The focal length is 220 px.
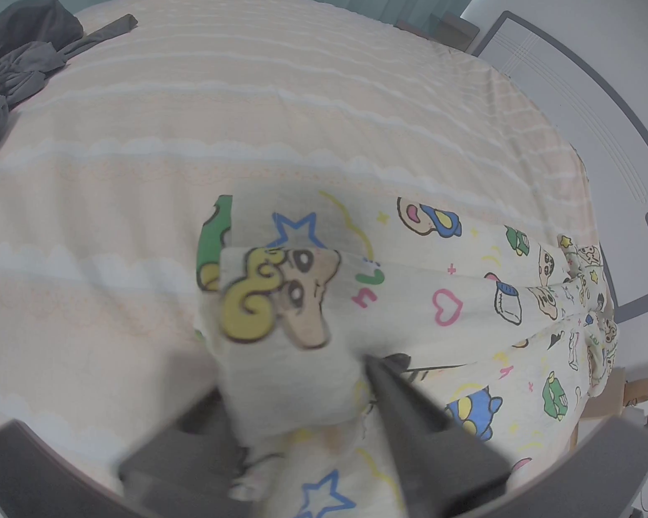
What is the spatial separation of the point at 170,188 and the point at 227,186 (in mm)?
30

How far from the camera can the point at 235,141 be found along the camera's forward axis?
0.11m

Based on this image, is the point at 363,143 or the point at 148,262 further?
the point at 363,143

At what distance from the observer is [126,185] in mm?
83

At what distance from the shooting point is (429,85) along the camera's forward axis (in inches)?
11.43

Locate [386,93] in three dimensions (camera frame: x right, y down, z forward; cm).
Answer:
(7.4, -19.0, 20.7)

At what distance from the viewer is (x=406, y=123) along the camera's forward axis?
189 mm

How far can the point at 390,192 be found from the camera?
13.7 cm

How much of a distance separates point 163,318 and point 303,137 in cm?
13.2

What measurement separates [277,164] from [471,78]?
82.0 centimetres

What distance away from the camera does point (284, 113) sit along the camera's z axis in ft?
0.45

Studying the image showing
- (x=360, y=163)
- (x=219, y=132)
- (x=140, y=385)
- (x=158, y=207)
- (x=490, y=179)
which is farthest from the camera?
(x=490, y=179)

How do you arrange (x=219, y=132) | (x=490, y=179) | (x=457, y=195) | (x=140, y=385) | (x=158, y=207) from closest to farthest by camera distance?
(x=140, y=385)
(x=158, y=207)
(x=219, y=132)
(x=457, y=195)
(x=490, y=179)

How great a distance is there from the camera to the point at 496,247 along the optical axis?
5.53 inches

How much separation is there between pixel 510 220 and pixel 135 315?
1.033ft

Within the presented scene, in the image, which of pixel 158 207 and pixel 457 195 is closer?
pixel 158 207

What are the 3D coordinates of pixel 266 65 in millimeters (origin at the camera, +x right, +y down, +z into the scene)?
(-55, -191, 163)

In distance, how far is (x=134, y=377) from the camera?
5.9 cm

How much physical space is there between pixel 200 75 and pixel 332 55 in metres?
0.19

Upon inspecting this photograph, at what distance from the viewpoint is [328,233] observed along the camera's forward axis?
0.290ft

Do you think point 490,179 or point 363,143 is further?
point 490,179

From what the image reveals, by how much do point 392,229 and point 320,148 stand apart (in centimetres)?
7.6

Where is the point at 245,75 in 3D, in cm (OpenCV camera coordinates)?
(-6.9, -16.4, 14.7)
